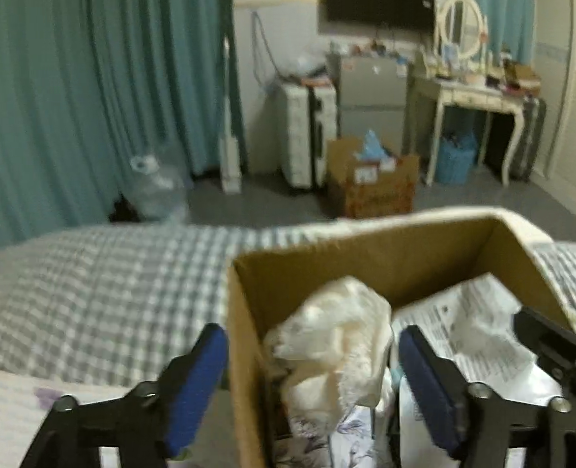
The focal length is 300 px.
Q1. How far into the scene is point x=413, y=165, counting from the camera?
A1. 134.9 cm

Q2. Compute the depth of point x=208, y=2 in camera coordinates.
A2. 140.1 cm

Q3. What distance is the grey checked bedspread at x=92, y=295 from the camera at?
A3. 28.7 cm

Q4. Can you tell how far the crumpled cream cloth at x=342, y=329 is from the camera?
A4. 15.0 cm

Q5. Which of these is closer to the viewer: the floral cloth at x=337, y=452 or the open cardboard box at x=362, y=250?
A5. the floral cloth

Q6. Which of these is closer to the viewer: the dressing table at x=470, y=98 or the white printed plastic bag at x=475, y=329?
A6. the white printed plastic bag

